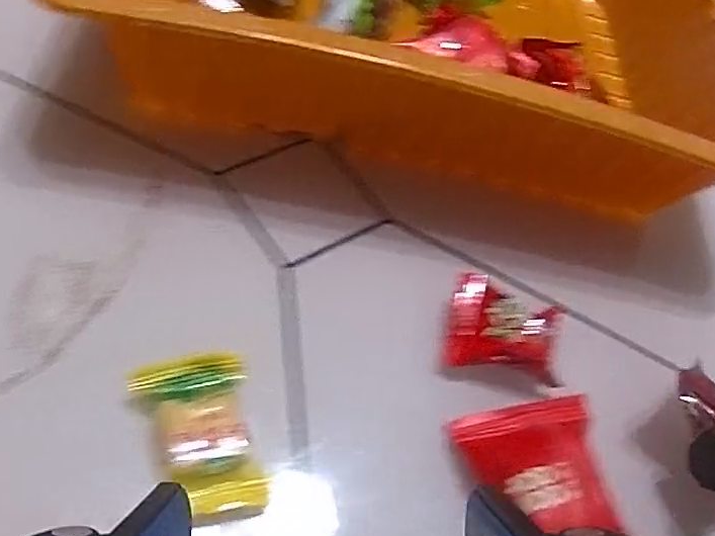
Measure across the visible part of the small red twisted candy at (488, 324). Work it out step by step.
Physical size ≈ 3.6 cm
Opposite edges: (446, 319), (554, 333)
Size in the image = √((554 − 446)² + (333 − 319)²) = 109 px
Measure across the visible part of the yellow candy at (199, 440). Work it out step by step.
Physical size ≈ 2.7 cm
Opposite edges: (153, 450), (247, 430)
Size in the image = √((247 − 153)² + (450 − 430)²) = 96 px
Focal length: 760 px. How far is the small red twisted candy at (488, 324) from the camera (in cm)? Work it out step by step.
Depth = focal length × physical size / size in the image = 760 × 3.6 / 109 = 25.1 cm
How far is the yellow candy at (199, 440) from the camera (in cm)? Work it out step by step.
Depth = focal length × physical size / size in the image = 760 × 2.7 / 96 = 21.4 cm
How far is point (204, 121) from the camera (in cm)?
27.3
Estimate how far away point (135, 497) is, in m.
0.202
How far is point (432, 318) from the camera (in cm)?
25.2
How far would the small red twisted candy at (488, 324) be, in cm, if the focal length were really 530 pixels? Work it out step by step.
Depth = focal length × physical size / size in the image = 530 × 3.6 / 109 = 17.5 cm
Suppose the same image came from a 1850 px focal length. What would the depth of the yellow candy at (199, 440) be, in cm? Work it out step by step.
Depth = focal length × physical size / size in the image = 1850 × 2.7 / 96 = 52.0 cm
